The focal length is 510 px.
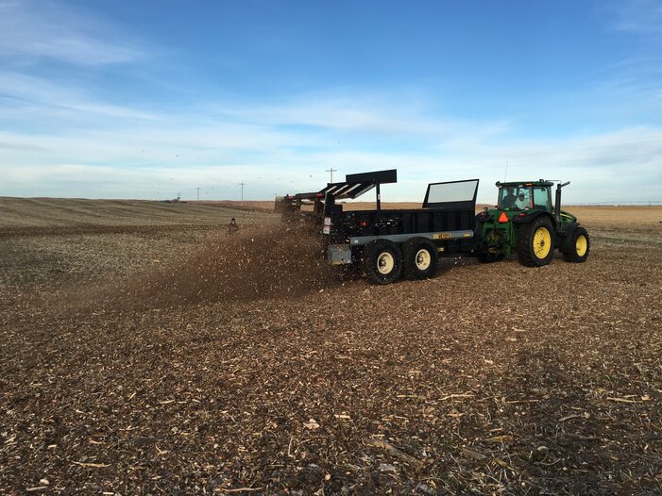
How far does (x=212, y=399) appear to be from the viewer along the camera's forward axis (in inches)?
181

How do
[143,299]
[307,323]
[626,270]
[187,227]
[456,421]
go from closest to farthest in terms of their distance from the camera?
[456,421]
[307,323]
[143,299]
[626,270]
[187,227]

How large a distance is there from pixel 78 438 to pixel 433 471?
8.68 ft

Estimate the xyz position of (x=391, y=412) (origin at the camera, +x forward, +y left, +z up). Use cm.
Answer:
(432, -51, -139)

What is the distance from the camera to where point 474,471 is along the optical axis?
342 centimetres

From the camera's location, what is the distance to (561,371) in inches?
208

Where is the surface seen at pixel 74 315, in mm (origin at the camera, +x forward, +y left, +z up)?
(8062, 4038, -1062)

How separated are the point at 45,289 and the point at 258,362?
23.6ft

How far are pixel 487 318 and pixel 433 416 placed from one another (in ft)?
11.9

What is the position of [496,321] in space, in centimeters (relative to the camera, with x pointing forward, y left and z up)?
(735, -237, -105)

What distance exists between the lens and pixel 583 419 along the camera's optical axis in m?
4.17

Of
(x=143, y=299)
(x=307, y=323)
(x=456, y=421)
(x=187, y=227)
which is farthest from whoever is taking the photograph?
(x=187, y=227)

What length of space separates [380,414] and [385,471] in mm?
865

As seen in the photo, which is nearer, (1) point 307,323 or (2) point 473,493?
(2) point 473,493

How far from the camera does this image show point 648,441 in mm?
3784

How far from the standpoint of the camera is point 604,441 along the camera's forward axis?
149 inches

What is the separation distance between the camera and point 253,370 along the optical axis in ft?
17.5

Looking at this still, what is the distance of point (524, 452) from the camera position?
3.68 m

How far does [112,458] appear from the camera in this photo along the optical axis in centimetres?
362

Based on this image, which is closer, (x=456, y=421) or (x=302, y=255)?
(x=456, y=421)

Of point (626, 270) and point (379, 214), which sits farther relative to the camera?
point (626, 270)

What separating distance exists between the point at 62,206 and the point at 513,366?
198ft

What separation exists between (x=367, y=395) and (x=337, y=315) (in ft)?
10.8
